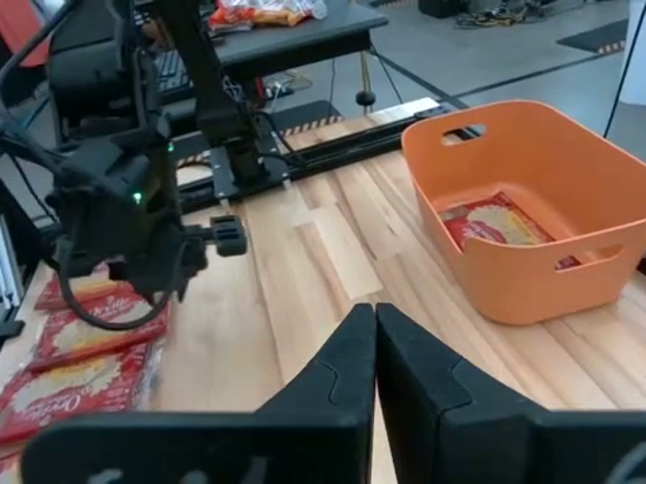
The basket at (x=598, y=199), left or right of the fingertips, and how much?
a) left 10.6 inches
b) right 10.6 inches
b
Should the arm shift up or down, in the image from its camera, to be aimed at the red packet at (x=98, y=385)?
a) up
b) down
b
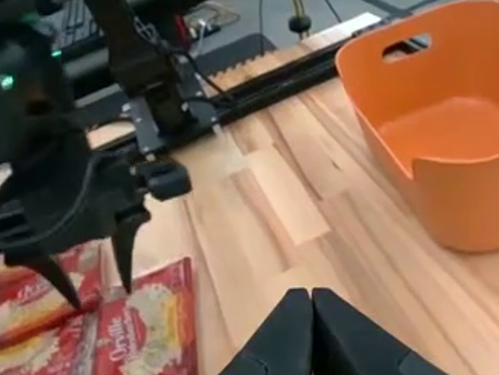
The red packet at (x=145, y=355), left or right of the fingertips, and how much?
a) right 4.8 inches
b) left 4.8 inches
b
Should the arm shift up or down, in the image from its camera, to be aimed at the red packet at (x=145, y=355)?
a) down
b) up
a
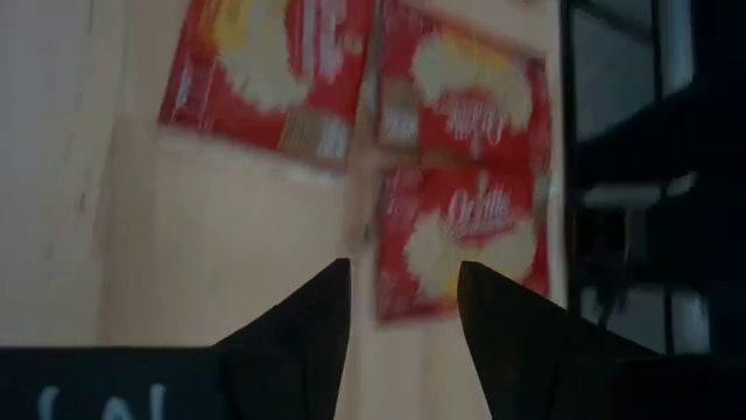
The popcorn bag at (x=271, y=57), left or right of the fingertips, and how much?
a) left 3.0 inches
b) right 3.0 inches
a
Should the arm shift up or down, in the image from its camera, to be aimed at the popcorn bag at (x=271, y=57)?
a) up
b) down
a
